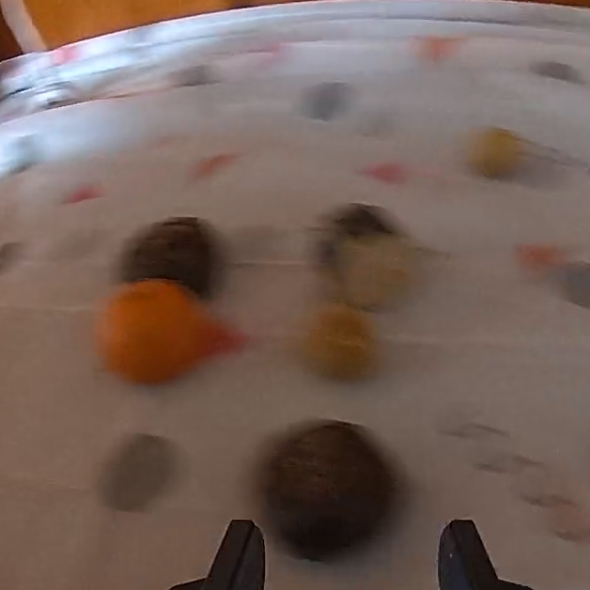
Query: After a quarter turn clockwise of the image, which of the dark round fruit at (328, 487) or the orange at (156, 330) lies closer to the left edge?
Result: the dark round fruit
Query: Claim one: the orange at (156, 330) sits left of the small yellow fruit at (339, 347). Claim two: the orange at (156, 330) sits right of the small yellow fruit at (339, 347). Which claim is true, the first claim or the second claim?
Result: the first claim
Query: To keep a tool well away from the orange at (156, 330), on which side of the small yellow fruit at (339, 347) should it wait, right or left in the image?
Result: right
